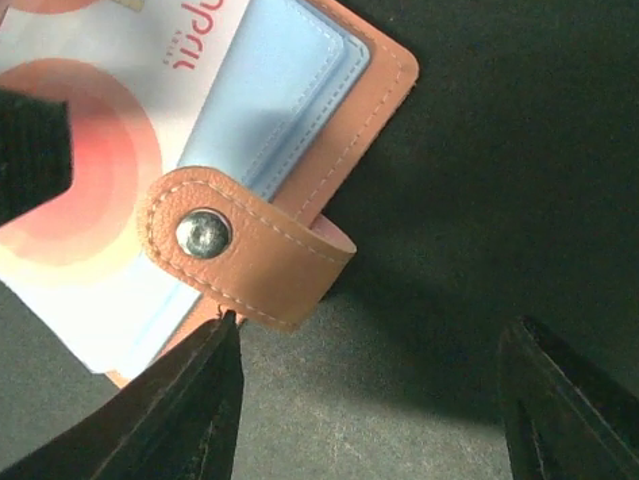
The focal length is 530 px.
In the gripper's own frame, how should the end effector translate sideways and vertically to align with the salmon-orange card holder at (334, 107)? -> left 0.008 m, then up 0.033 m
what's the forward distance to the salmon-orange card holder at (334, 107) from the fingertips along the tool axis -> approx. 0.036 m
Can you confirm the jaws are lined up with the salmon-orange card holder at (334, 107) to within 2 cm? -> no
